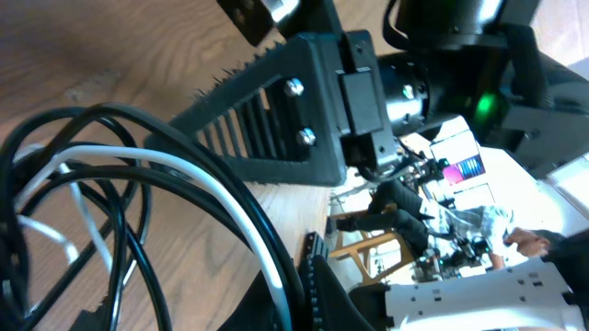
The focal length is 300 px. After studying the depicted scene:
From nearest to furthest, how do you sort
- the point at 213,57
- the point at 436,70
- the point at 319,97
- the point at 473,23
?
the point at 319,97
the point at 473,23
the point at 436,70
the point at 213,57

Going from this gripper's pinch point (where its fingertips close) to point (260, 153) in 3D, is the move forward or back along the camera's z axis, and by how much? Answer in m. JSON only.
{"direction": "forward", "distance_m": 0.034}

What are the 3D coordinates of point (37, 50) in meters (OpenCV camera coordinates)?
(-0.267, -0.119, 0.304)

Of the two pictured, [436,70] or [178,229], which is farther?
[178,229]

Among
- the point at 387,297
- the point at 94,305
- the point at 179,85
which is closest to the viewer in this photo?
the point at 94,305

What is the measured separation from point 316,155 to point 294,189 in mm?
547

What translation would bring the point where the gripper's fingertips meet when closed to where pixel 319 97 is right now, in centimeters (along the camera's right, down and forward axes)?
(1.0, -6.0, 2.1)

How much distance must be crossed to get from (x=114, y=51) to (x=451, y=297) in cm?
52.6

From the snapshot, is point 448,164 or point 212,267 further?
point 448,164

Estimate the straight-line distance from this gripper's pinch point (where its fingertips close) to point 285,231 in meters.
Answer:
0.483

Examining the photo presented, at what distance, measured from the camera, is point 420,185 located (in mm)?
2298

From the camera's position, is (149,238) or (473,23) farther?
(149,238)

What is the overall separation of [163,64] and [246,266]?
331 mm

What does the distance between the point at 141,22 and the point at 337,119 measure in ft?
1.508

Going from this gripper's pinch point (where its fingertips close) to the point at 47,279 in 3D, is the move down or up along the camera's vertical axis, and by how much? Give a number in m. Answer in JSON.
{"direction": "down", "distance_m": 0.059}

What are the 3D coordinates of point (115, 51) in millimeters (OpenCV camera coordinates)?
(-237, -149, 387)

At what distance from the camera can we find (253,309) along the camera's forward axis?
0.200ft

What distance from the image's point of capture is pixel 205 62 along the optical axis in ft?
1.814

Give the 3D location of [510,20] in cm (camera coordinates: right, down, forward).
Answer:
(11.6, -7.9, 16.0)

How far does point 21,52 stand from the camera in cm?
29.0

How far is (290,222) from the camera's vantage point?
1.959 feet

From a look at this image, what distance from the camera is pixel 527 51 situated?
0.157 meters

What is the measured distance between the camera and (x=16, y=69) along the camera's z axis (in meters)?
0.281

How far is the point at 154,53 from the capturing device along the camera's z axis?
0.447 meters

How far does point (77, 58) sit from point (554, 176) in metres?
0.466

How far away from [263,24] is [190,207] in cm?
30.0

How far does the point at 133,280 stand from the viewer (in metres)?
0.301
